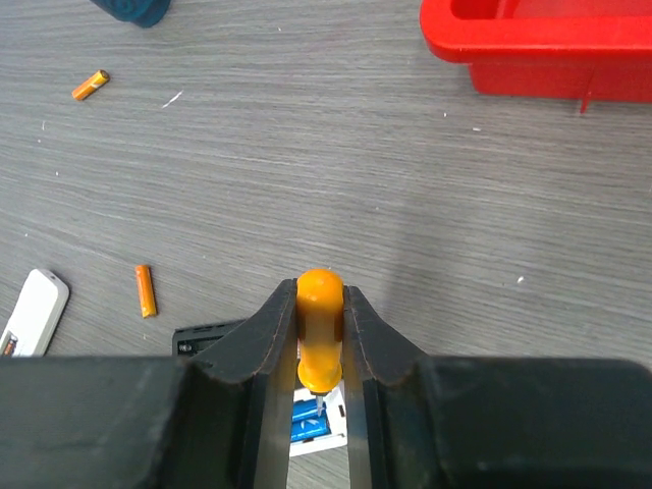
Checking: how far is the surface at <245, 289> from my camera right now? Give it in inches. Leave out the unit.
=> 11.3
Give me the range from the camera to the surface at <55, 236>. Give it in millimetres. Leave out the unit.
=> 386
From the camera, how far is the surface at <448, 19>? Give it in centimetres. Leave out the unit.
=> 16.9
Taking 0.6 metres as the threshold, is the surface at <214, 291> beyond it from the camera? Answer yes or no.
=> no
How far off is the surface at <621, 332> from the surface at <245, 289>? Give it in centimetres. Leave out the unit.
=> 22.3
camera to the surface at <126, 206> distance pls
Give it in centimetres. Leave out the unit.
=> 35.0
